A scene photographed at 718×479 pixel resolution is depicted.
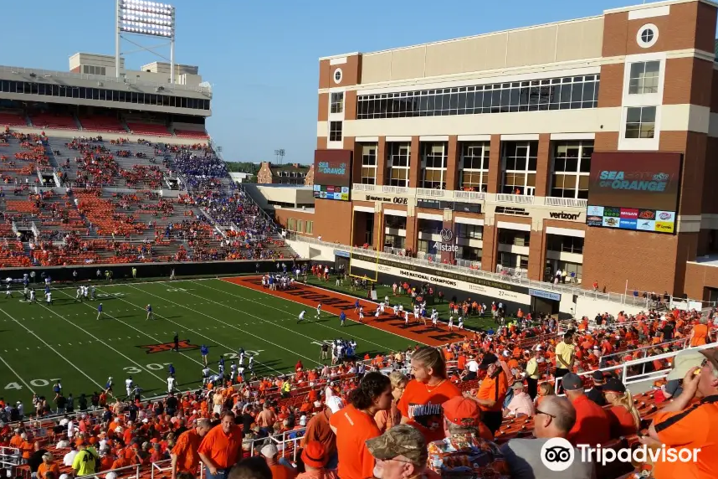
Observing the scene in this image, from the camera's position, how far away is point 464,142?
46713 millimetres

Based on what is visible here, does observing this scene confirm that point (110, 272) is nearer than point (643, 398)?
No

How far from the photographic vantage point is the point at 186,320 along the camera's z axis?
3397 cm

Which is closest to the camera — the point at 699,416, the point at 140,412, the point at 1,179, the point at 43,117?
the point at 699,416

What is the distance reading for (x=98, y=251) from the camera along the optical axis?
148 ft

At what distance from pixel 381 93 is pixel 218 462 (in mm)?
46216

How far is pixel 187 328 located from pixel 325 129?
95.0 ft

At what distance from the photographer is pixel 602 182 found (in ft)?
117

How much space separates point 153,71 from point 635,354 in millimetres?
73435

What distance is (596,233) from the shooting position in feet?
120

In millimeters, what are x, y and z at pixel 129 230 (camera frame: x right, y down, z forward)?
(-17295, -661, 49170)

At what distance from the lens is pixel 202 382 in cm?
2482

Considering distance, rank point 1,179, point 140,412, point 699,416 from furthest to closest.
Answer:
point 1,179 → point 140,412 → point 699,416

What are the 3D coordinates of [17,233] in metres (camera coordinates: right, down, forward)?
(-23.56, -0.43, 45.04)

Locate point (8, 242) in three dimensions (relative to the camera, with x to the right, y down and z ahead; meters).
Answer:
(-23.39, 0.20, 43.54)

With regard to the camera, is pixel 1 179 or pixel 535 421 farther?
pixel 1 179

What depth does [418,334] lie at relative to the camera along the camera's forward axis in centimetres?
3343

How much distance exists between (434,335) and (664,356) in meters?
24.7

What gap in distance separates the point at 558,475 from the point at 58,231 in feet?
157

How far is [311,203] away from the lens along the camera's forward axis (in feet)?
227

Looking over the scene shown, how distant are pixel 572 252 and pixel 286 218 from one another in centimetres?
3093

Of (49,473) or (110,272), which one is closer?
(49,473)

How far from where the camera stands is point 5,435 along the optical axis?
16901 millimetres
